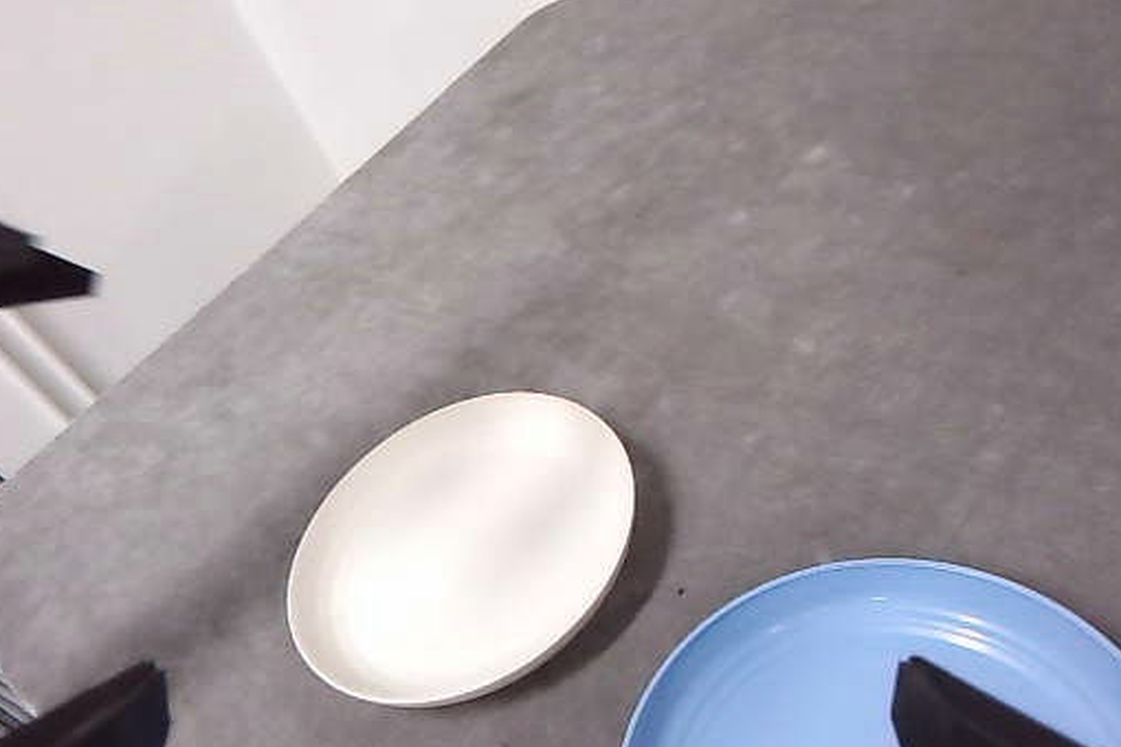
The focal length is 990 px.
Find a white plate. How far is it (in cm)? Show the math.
Pixel: (460, 554)
Endpoints: (331, 683), (597, 418)
Span in the image = sqrt((597 - 331)**2 + (683 - 418)**2) = 375 px
True span ~ 19.5 cm
Distance = focal length * true span / span in the image = 990 * 19.5 / 375 = 51.5 cm
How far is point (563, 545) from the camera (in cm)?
50.7
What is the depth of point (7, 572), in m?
0.70
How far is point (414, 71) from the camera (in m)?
1.22
